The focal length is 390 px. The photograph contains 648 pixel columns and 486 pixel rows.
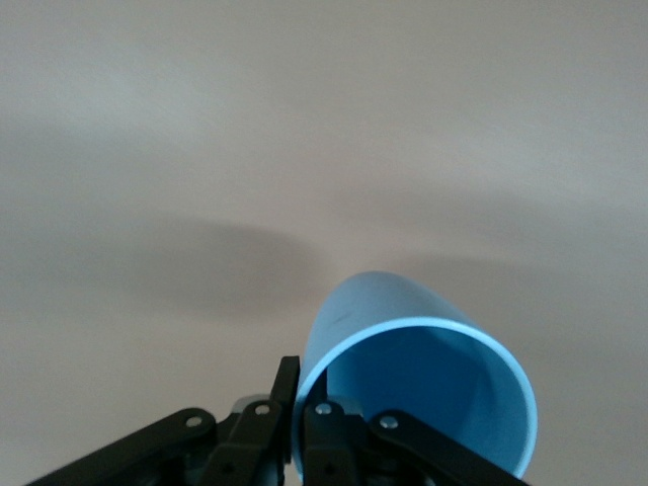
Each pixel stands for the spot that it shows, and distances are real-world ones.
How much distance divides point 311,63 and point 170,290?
0.644ft

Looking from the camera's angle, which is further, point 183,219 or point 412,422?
point 183,219

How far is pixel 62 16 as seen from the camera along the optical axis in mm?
258

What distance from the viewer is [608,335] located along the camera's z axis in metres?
0.320

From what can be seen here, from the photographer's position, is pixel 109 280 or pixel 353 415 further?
pixel 109 280

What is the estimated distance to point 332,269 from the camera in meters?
0.301

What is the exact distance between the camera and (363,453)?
0.108 m

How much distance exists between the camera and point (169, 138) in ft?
0.908

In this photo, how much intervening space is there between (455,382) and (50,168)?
0.984ft

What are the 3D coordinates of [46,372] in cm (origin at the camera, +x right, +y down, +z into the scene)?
(-22.6, 10.0, 31.3)

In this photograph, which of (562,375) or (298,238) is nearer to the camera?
(298,238)

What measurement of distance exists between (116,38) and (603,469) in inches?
20.41

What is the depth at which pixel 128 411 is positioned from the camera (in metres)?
0.322

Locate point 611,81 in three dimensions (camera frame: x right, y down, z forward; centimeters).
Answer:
(20.2, -11.8, 27.7)

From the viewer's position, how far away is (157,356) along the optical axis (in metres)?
0.313

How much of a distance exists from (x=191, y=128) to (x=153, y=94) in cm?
3.4

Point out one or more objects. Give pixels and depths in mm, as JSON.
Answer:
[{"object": "cup", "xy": [429, 391], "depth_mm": 181}]

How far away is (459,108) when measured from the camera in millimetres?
278
